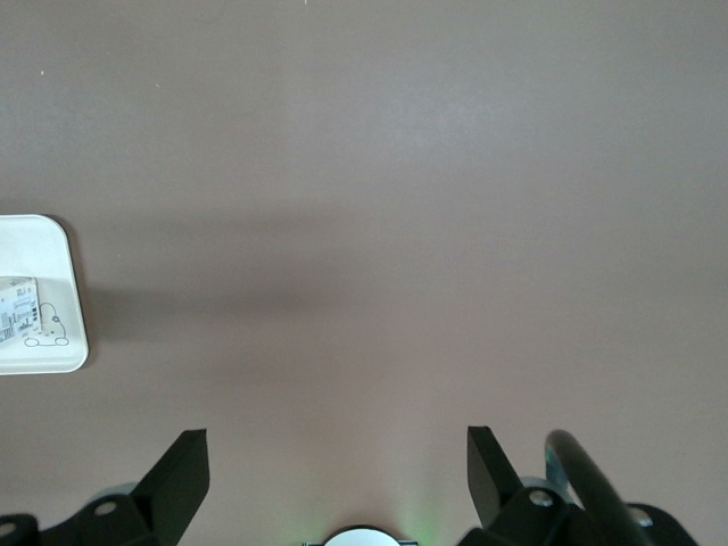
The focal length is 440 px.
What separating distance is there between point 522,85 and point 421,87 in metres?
0.13

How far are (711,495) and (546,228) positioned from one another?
1.777 ft

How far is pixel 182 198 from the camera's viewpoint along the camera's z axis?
56.6cm

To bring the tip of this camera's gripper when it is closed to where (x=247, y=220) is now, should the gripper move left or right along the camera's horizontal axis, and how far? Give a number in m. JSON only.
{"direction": "left", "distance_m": 0.145}

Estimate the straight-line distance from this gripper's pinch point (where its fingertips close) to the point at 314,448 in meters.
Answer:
0.55

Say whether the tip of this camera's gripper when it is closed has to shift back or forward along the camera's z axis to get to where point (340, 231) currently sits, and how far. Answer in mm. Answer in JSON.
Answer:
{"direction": "forward", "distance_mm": 419}

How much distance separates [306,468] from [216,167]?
18.11 inches

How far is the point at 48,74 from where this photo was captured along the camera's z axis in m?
0.52

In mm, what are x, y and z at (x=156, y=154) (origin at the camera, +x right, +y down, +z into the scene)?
(-265, -152, 551)

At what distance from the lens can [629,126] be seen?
1.829 feet

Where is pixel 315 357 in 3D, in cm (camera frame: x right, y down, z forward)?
(-7.3, 11.8, 62.8)

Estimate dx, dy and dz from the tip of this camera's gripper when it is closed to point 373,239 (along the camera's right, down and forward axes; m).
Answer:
(0.020, -0.107, 0.423)

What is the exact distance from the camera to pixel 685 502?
0.71m

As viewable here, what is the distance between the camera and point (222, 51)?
52.3 cm

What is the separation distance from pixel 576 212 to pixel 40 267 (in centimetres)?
71.6

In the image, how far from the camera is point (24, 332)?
565mm

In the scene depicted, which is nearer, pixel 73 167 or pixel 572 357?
pixel 73 167

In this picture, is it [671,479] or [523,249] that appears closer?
[523,249]

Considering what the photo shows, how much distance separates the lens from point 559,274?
0.61 m

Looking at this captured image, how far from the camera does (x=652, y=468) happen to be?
0.69 meters

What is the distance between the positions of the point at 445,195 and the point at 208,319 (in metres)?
0.36

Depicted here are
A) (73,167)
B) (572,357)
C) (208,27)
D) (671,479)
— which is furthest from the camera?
(671,479)

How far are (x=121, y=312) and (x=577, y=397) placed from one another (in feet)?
2.20

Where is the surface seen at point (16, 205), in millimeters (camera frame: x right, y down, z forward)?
(-451, -90, 562)

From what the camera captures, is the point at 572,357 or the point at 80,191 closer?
the point at 80,191

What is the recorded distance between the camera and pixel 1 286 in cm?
54.6

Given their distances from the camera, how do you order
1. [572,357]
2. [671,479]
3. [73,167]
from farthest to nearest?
[671,479] > [572,357] > [73,167]
